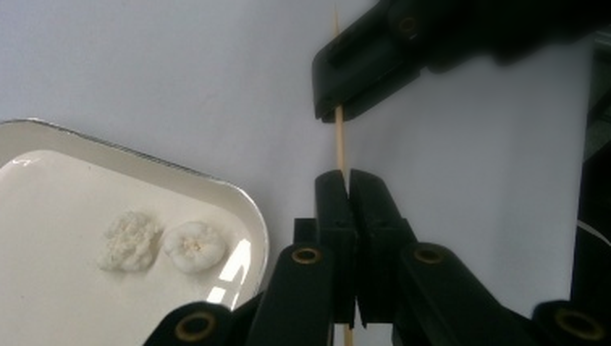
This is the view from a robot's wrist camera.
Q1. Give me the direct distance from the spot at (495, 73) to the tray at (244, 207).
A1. 0.151 metres

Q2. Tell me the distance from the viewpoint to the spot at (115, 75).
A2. 0.191 metres

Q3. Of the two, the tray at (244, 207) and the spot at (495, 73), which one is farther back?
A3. the spot at (495, 73)

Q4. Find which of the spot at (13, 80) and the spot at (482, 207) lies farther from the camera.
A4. the spot at (13, 80)

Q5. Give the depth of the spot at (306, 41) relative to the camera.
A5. 0.198 metres

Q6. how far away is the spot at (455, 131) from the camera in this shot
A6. 0.176 metres

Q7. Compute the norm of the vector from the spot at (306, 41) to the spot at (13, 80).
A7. 0.161 metres

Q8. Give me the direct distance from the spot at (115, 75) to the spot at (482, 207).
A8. 0.201 metres

